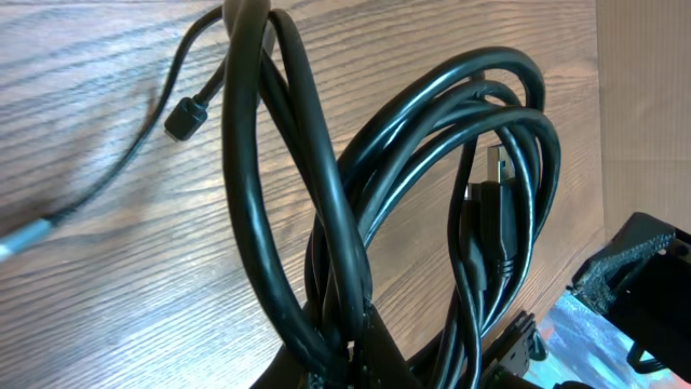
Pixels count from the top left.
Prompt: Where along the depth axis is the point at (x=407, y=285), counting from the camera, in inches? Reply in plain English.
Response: Relative to the camera, the point at (x=407, y=285) sits at a depth of 15.9in.

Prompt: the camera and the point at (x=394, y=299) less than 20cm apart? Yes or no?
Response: no

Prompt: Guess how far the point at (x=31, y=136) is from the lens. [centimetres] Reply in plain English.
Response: In camera coordinates, the point at (x=31, y=136) has a depth of 19.6cm.

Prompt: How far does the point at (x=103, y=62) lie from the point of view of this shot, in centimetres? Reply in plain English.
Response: From the viewpoint of this photo, the point at (x=103, y=62) is 21.4cm away.

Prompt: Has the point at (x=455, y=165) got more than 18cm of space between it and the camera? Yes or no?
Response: yes

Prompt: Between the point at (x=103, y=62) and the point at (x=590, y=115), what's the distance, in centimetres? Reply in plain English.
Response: From the point at (x=103, y=62) to the point at (x=590, y=115) it is 83.5cm.

